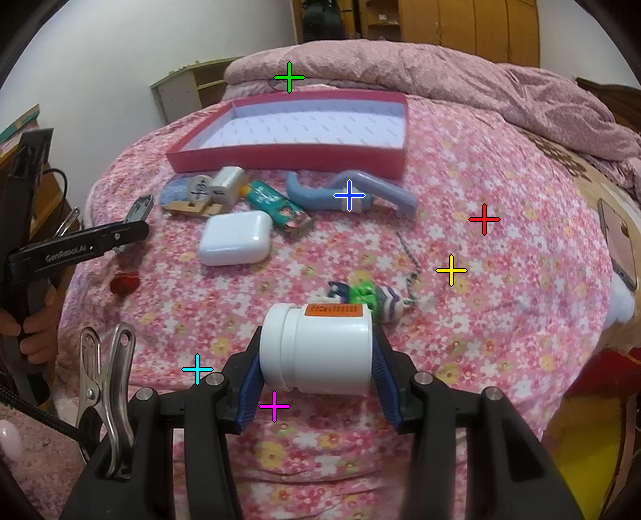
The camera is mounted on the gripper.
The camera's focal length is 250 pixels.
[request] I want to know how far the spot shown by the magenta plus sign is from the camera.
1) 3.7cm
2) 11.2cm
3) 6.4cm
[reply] 2
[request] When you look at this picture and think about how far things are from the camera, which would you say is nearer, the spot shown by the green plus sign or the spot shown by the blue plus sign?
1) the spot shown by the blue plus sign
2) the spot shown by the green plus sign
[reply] 1
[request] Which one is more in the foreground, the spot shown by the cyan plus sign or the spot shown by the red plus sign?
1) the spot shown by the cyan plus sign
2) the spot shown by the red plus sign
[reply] 1
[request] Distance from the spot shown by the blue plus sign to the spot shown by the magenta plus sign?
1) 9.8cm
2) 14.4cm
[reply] 2
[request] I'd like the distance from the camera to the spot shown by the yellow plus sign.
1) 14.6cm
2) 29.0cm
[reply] 1
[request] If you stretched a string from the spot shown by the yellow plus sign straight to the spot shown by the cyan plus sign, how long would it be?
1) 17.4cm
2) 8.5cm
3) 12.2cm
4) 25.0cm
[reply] 1
